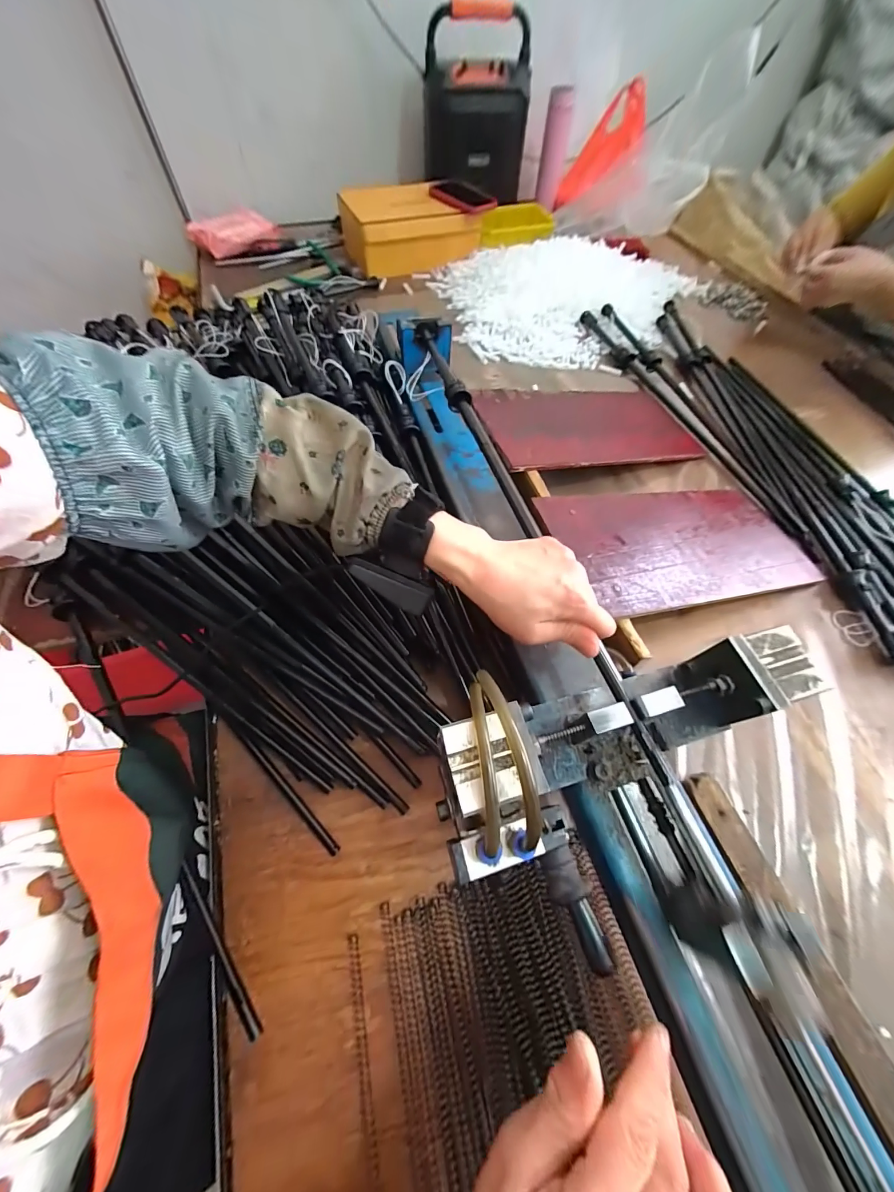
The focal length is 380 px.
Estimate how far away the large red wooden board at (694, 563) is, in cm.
46.9
